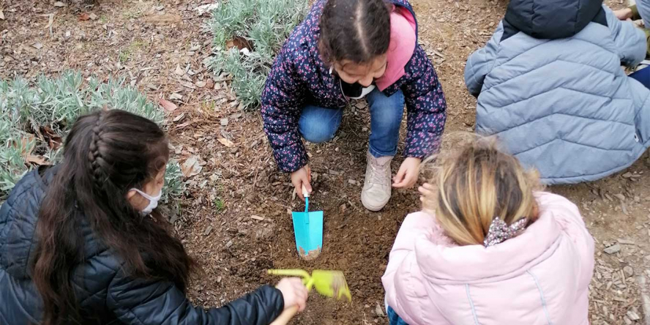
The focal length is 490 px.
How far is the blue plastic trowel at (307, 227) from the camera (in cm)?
210.4
